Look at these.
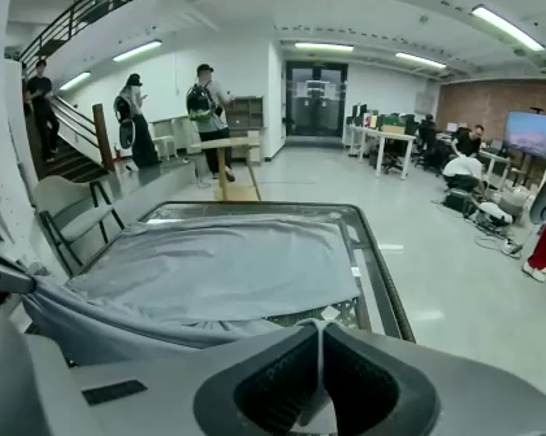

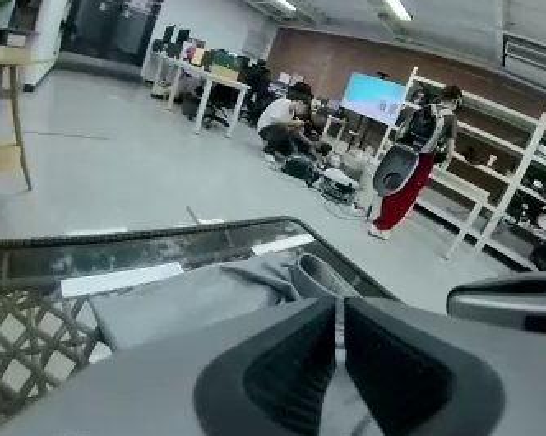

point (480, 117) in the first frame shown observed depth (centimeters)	270.3
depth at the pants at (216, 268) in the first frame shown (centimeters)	32.6
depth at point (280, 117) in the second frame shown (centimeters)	285.8
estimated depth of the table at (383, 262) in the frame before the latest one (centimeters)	30.2
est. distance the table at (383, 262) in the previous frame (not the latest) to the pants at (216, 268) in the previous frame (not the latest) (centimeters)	28.6
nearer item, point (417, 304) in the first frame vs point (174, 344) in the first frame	point (174, 344) in the first frame
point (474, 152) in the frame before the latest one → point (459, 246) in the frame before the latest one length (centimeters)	274.7
